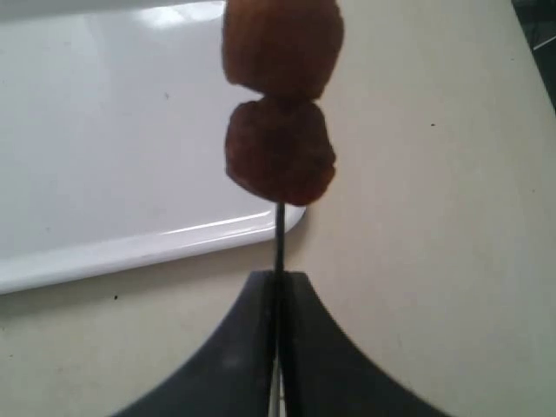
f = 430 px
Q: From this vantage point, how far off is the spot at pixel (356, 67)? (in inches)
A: 11.5
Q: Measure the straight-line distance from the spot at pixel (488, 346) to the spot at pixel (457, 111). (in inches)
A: 5.8
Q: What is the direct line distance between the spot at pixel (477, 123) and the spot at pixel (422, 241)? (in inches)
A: 3.6
